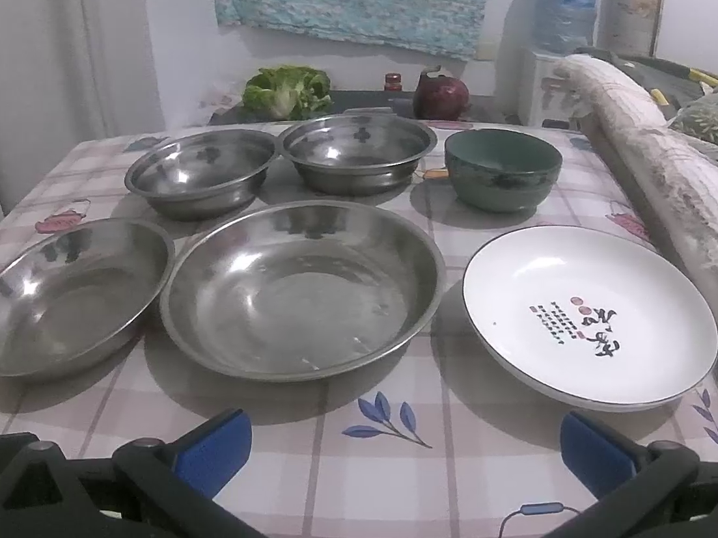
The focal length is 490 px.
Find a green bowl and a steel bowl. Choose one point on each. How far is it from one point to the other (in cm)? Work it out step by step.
Green bowl: at (514, 180), depth: about 40.9 cm
Steel bowl: at (297, 292), depth: about 35.7 cm
Offset in the image plane: about 20.2 cm
Depth offset = 40.9 - 35.7 = 5.2 cm
Straight-line distance = sqrt(offset in the image plane^2 + depth offset^2) = sqrt(20.2^2 + 5.2^2) = 20.9 cm
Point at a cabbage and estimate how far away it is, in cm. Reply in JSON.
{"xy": [290, 92], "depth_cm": 76.7}
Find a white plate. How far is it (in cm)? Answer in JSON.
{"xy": [590, 318], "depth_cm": 32.6}
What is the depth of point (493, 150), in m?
0.490
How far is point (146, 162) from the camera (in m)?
0.457
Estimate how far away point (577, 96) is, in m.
0.760
